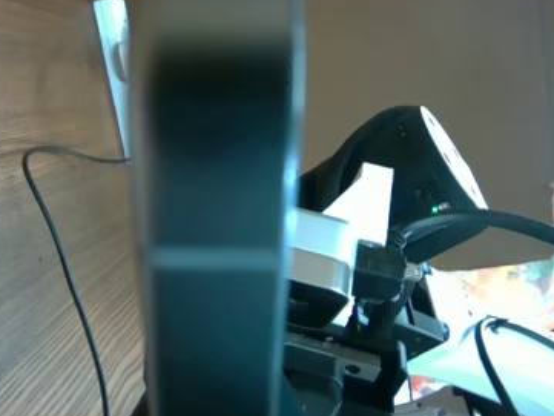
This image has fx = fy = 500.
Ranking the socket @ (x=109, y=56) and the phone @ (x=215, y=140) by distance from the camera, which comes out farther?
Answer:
The socket is farther.
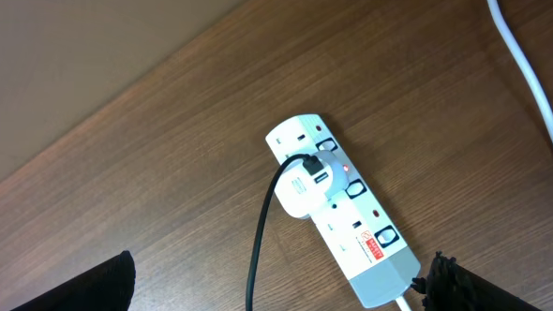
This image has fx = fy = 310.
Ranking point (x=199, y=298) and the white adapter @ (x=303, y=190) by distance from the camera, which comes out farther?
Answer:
Point (x=199, y=298) is farther.
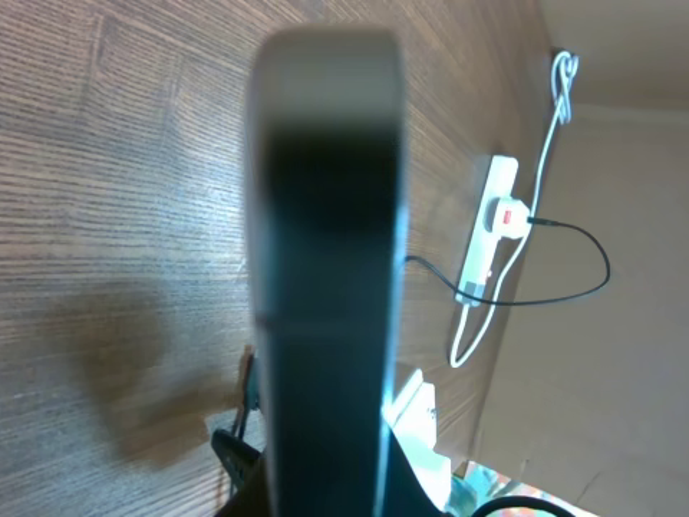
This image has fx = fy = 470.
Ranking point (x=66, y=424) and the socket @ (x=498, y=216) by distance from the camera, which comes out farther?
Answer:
The socket @ (x=498, y=216) is farther.
